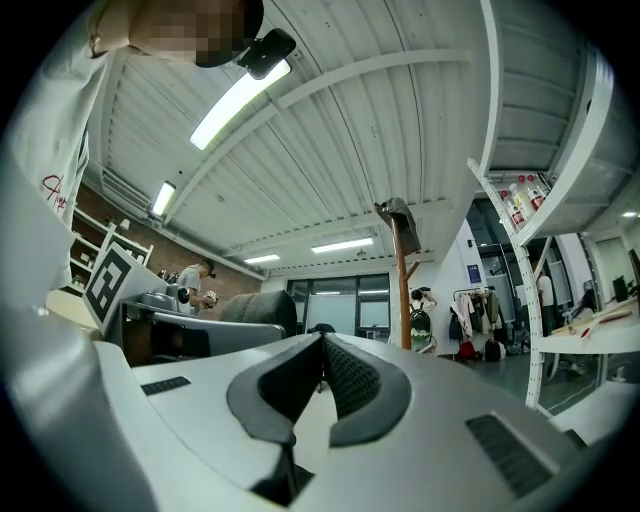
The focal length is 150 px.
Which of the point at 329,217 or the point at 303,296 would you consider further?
the point at 303,296

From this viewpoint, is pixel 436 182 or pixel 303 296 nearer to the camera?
pixel 436 182

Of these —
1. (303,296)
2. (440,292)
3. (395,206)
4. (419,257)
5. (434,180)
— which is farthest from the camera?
(303,296)

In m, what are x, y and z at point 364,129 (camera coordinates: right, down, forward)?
(0.453, -1.329, 1.280)

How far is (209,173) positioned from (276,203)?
120.0 centimetres

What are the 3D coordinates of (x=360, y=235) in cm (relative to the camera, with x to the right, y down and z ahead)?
(79.9, -41.9, 300.5)

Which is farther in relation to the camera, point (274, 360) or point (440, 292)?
point (440, 292)

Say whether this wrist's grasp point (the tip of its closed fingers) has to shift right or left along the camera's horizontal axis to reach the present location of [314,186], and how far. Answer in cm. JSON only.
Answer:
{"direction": "left", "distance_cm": 9.1}

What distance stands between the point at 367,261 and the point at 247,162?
3563mm

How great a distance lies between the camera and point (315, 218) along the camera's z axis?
269.7cm

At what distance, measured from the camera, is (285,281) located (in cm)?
489.7

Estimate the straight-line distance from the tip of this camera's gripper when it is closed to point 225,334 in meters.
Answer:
0.064

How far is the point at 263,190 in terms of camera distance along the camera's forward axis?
7.160 feet

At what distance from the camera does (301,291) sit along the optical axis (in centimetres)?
486.6

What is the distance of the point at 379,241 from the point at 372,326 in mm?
2302

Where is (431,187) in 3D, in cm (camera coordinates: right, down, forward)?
(157.1, -97.9, 176.7)

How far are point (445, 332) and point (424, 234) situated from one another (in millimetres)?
2200

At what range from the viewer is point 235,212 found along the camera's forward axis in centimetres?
268.8

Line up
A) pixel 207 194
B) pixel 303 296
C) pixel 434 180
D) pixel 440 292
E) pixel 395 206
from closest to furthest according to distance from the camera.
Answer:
1. pixel 395 206
2. pixel 434 180
3. pixel 207 194
4. pixel 440 292
5. pixel 303 296

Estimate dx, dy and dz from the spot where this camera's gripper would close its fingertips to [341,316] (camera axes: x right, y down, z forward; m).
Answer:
(0.582, 1.671, 4.001)

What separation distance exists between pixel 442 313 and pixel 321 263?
3378mm

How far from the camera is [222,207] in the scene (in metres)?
2.574

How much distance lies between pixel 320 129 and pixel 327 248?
1.904 metres

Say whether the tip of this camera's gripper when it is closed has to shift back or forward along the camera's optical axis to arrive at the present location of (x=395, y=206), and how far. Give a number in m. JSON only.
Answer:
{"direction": "forward", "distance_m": 0.489}

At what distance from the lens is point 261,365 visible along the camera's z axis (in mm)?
57

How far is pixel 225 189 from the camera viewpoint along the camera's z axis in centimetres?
216.8

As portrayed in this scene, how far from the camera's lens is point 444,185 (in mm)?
1671
